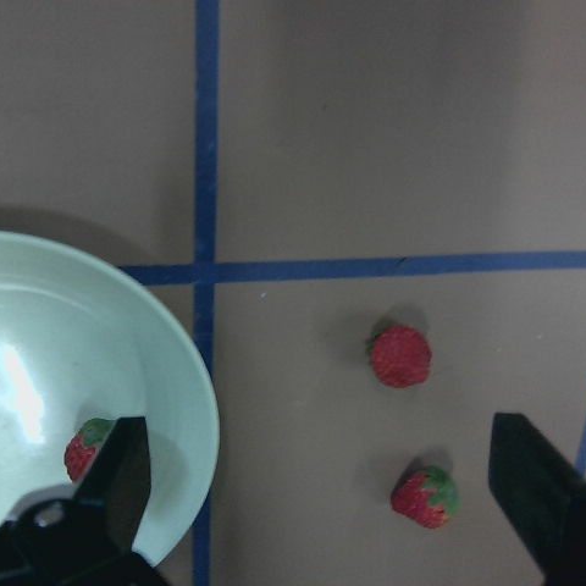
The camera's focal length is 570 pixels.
### Left or right of the claw is the plate at <14, 336>?
The plate at <14, 336>? left.

### Suppose you drive the end effector forward by 20 centimetres. Would you still come up short of the plate at <14, 336>?
No.

